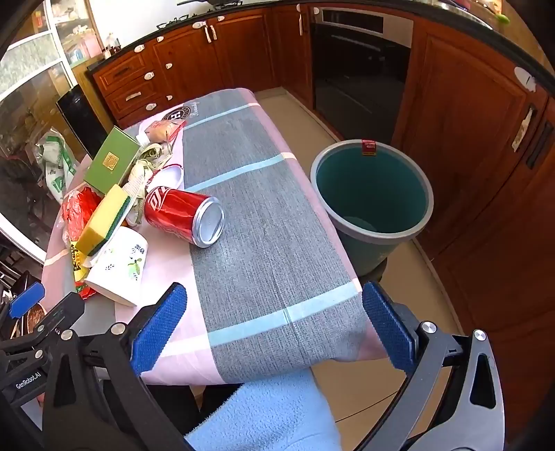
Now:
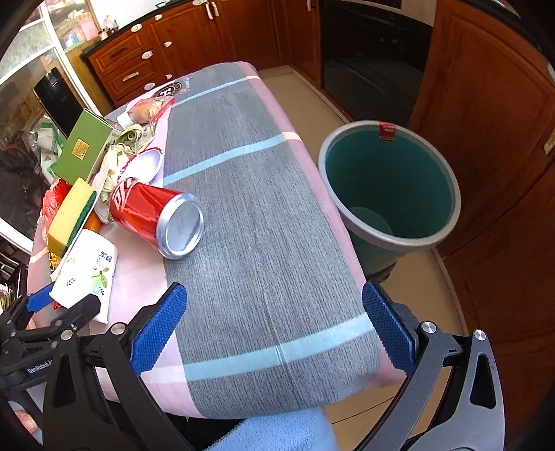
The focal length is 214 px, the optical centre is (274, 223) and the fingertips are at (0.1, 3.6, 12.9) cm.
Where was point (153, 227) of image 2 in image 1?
[189, 222]
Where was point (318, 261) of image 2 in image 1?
[312, 246]
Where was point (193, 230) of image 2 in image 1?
[217, 226]
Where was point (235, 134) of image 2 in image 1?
[243, 154]
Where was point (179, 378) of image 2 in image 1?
[204, 345]
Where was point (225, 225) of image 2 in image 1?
[241, 223]
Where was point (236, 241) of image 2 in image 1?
[250, 234]
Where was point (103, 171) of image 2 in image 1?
[135, 181]
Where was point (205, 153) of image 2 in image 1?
[219, 169]
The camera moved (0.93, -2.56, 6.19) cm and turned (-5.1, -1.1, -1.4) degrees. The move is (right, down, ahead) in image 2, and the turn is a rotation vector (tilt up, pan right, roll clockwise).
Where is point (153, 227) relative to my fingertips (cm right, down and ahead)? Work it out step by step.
Same point in image 1: (189, 222)
Lens distortion: too large to triangulate
Estimated depth ≈ 14.0 cm
Right of the camera ≈ -9.0 cm
Down from the camera ≈ 0.3 cm
From the fingertips = (right, down, depth) - fingertips = (-9.0, 0.3, 14.0) - (0.1, 3.6, 12.9) = (-9.1, -3.3, 1.1) cm
Would closing now pinch that exact spot? no
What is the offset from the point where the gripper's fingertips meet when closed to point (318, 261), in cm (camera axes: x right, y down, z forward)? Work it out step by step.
Same point in image 1: (312, 246)
Lens distortion: small
With the camera's turn undone = (312, 246) rotated by (5.1, 1.1, 1.4) degrees = (316, 228)
Disparity in y = 228 - 261 = -33 px
Pixels from centre = 228 - 223 = 5 px
Depth = (focal length × move down - pixels from centre × move ahead) / disparity = (214 × (-2.56) - 5 × 6.19) / (-33) = (-547.84 - 30.95) / (-33) = -578.79 / (-33) = 17.5 cm
Right of the camera = (x - centre x) × depth / focal length = (318 - 274) × 17.5 / 214 = 3.6 cm
Down from the camera = (y - centre y) × depth / focal length = (261 - 223) × 17.5 / 214 = 3.1 cm
From the fingertips = (right, down, depth) - fingertips = (3.6, 3.1, 17.5) - (0.1, 3.6, 12.9) = (3.5, -0.5, 4.6) cm
Would closing now pinch that exact spot? no
